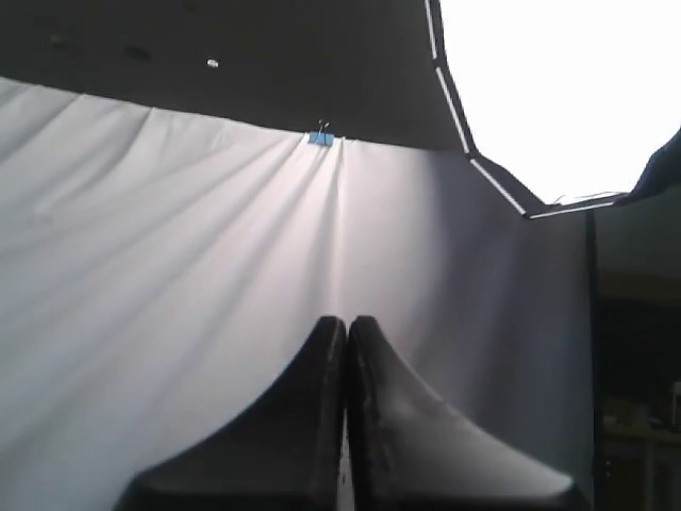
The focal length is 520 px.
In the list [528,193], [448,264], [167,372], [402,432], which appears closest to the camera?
[402,432]

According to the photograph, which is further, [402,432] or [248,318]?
[248,318]

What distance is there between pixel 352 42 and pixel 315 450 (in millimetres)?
2688

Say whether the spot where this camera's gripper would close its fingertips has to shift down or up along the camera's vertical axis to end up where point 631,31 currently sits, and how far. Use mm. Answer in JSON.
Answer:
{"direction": "up", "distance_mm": 227}

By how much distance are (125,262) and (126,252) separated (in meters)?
0.019

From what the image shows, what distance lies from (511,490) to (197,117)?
1.125 m

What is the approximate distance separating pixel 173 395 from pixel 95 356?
0.163 meters

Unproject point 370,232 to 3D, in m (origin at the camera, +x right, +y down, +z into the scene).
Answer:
(0.064, -0.004, 1.068)

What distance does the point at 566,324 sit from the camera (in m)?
1.045

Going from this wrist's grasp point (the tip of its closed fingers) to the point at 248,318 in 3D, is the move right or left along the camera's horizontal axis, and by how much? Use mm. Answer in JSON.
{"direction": "left", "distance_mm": 178}

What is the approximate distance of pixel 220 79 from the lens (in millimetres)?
3207

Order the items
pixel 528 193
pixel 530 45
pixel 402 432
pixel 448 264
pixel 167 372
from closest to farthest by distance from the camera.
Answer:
pixel 402 432, pixel 530 45, pixel 528 193, pixel 167 372, pixel 448 264

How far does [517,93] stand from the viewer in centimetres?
75.1

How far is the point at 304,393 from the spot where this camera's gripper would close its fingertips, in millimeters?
41

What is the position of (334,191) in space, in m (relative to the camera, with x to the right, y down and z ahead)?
(-0.010, -0.090, 1.081)

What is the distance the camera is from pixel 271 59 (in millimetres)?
2952

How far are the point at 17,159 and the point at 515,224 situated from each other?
100.8 centimetres

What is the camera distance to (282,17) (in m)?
2.803

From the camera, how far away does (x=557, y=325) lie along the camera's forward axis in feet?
3.430

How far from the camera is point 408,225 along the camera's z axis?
107.6 centimetres

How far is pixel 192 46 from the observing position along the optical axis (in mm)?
3266

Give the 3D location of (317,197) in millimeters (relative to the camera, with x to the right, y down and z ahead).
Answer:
(-45, -77, 1075)

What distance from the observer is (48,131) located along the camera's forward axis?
1.068 meters

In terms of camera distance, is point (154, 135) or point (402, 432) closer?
point (402, 432)

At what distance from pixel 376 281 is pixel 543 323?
1.117 ft

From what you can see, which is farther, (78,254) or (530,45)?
(78,254)

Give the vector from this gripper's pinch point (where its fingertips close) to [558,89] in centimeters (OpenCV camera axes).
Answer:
(26.9, -21.3, 53.5)
